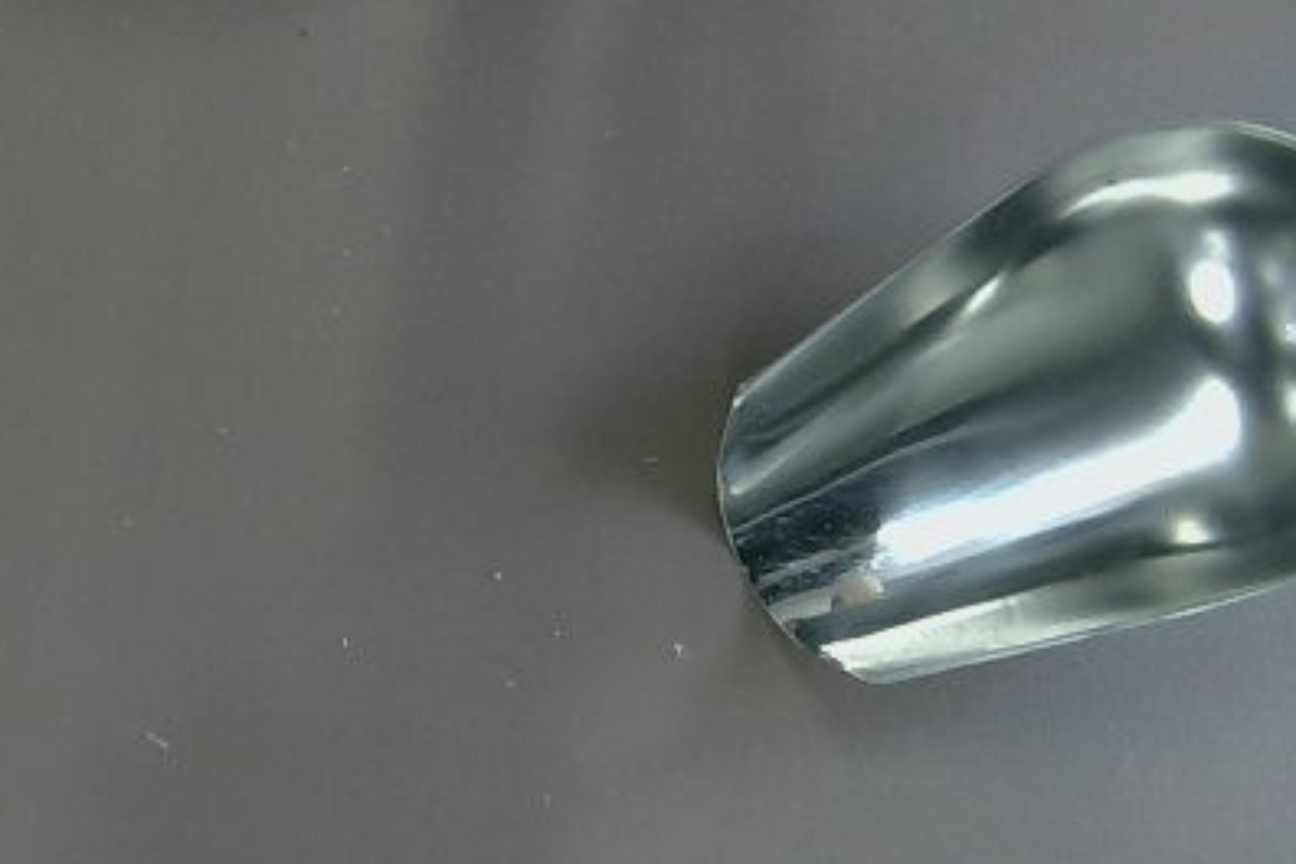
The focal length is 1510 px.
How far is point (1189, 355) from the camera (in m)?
0.317
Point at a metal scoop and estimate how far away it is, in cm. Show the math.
Position in the image: (1150, 387)
Endpoints: (1132, 137), (1239, 593)
Apparent size = sqrt((1239 - 1132)^2 + (593 - 137)^2) = 468 px
Physical size ≈ 10.1 cm
Depth = focal length * physical size / apparent size = 1510 * 10.1 / 468 = 32.6 cm
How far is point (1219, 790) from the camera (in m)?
0.332
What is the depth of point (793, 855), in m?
0.333
